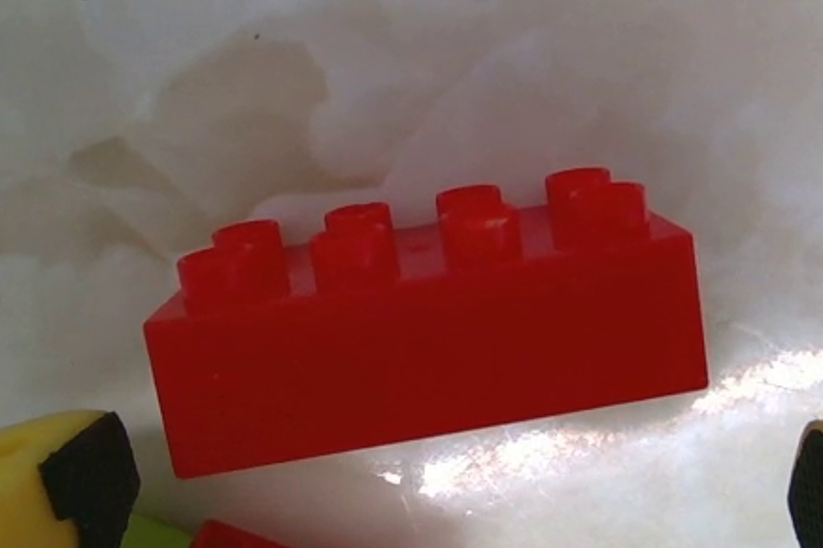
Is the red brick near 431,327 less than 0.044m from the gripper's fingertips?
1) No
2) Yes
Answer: 2)
